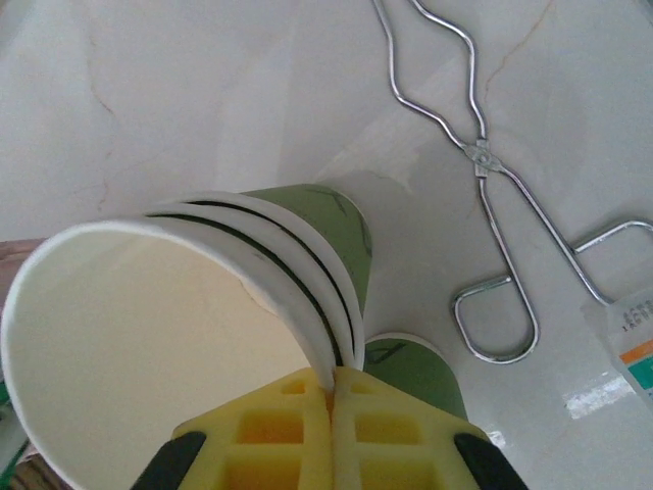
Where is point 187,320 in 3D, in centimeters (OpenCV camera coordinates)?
(-5.0, 2.8, 14.7)

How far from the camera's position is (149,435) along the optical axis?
0.403 ft

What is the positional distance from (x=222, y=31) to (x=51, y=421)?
0.20 m

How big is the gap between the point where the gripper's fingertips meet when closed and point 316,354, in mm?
20

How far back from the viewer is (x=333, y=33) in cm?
20.7

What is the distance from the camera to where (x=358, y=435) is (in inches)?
2.74

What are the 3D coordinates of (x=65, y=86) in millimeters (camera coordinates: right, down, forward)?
(-169, -104, 259)

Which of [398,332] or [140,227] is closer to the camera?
[140,227]

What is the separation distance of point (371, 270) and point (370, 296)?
1.6 centimetres

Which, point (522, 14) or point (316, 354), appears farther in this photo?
point (522, 14)

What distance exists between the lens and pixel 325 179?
224 millimetres

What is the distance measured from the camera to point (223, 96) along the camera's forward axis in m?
0.23

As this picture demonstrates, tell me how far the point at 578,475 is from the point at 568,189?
0.16 meters

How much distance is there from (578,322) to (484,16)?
15.7 cm

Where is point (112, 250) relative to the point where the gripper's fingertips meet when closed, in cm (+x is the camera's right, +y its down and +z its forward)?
(-6.1, -3.2, 1.9)

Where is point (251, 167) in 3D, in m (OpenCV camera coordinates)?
(-0.043, -0.045, 0.234)

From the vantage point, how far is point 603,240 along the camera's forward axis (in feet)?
0.63

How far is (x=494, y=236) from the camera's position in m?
0.21

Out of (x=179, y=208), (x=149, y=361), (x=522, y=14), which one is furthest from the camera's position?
(x=522, y=14)

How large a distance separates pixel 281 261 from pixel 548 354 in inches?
7.26

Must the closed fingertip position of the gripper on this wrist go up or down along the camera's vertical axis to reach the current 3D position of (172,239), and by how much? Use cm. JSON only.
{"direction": "up", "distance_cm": 3.5}

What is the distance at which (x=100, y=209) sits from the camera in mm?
272

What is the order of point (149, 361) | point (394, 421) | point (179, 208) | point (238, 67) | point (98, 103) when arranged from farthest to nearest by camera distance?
point (98, 103) → point (238, 67) → point (149, 361) → point (179, 208) → point (394, 421)

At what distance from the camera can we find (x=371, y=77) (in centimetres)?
20.6

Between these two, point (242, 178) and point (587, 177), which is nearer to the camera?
point (587, 177)

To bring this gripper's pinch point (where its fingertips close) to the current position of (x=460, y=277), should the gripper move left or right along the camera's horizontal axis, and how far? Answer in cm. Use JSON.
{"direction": "right", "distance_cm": 7.2}

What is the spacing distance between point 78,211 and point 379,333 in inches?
8.72
